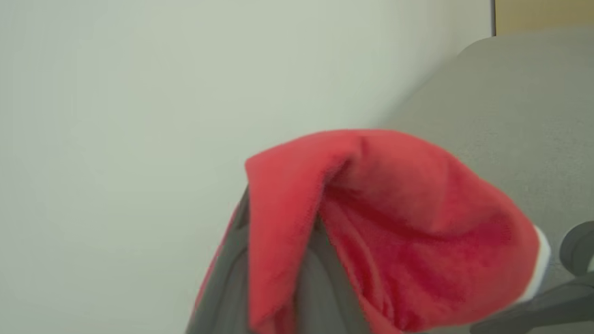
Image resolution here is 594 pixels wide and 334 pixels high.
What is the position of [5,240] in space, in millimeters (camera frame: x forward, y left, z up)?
(380, 345, -89)

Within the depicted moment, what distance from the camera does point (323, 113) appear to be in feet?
2.609

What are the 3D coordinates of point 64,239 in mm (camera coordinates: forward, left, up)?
(430, 304, -96)

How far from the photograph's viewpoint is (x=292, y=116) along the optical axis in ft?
2.359

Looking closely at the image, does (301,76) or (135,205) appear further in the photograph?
(301,76)

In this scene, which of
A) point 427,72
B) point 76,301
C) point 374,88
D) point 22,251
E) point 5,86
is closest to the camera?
point 5,86

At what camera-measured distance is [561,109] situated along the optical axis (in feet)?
2.185

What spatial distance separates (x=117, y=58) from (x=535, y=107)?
31.36 inches

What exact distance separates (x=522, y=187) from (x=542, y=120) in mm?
237

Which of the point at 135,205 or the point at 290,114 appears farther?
the point at 290,114

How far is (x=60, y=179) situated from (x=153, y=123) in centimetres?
14.4

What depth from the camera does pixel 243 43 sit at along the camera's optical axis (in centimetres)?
59.4

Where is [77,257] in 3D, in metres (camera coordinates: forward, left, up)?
(0.445, 0.295, -0.122)

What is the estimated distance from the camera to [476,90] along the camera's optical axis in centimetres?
88.5

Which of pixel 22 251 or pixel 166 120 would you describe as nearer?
pixel 22 251

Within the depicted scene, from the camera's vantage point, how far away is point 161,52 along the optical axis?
481 millimetres

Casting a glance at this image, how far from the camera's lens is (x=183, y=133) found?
0.535 metres

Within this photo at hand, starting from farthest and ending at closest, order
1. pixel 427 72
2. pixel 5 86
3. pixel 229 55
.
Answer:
pixel 427 72 → pixel 229 55 → pixel 5 86

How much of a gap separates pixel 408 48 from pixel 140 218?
0.933 metres

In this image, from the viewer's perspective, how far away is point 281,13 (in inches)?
25.53

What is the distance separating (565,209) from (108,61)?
63.8 cm

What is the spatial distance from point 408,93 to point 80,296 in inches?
39.49

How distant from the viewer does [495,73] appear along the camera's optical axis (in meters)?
0.944
